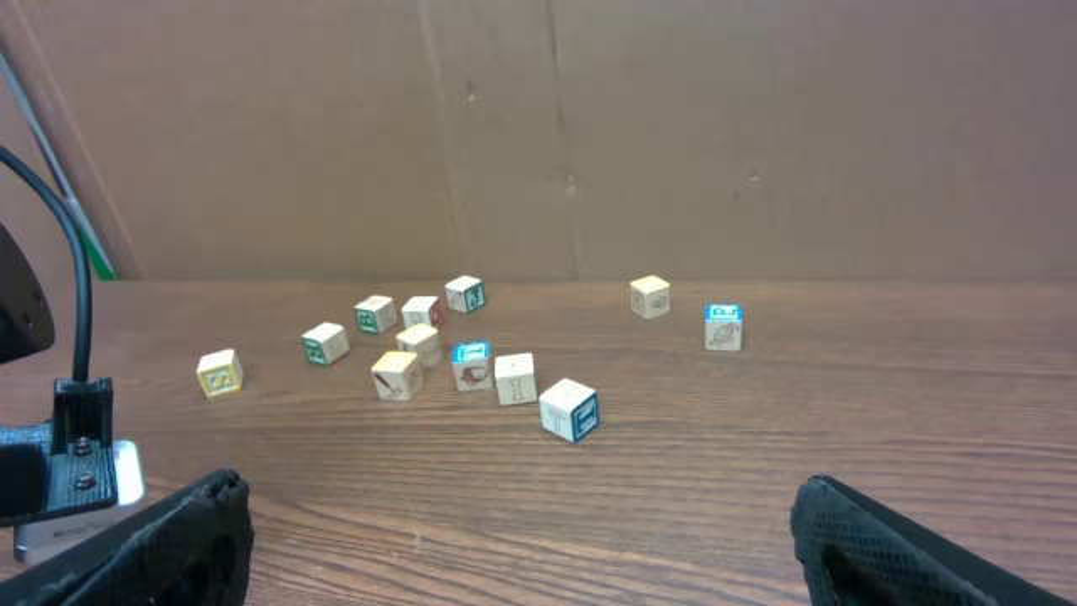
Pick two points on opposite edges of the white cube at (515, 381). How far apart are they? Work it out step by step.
Physical span ~ 3.8 cm
Edge pixels: (512, 356), (518, 403)
Span in the image = sqrt((518 - 512)**2 + (403 - 356)**2) = 47 px
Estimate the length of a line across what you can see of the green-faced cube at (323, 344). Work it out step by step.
Physical span ~ 4.3 cm
Edge pixels: (307, 353), (346, 334)
Span in the image = sqrt((346 - 307)**2 + (353 - 334)**2) = 43 px
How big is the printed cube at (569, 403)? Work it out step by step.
Physical span ~ 4.4 cm
Edge pixels: (569, 379), (569, 440)
Span in the image = 440 - 379 = 61 px
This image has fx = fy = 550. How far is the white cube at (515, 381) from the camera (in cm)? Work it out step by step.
Depth = focal length * physical span / span in the image = 550 * 3.8 / 47 = 44.5 cm
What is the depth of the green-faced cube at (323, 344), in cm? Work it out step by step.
Depth = focal length * physical span / span in the image = 550 * 4.3 / 43 = 55.0 cm
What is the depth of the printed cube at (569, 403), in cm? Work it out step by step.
Depth = focal length * physical span / span in the image = 550 * 4.4 / 61 = 39.7 cm
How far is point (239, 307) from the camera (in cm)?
71.4
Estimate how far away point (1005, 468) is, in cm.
32.1
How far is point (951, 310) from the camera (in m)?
0.486
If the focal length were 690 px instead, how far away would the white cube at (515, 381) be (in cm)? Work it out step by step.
Depth = focal length * physical span / span in the image = 690 * 3.8 / 47 = 55.8 cm
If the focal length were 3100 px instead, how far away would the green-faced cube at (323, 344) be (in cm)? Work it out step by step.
Depth = focal length * physical span / span in the image = 3100 * 4.3 / 43 = 310.0 cm
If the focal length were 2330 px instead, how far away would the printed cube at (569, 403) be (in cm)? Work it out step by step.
Depth = focal length * physical span / span in the image = 2330 * 4.4 / 61 = 168.1 cm
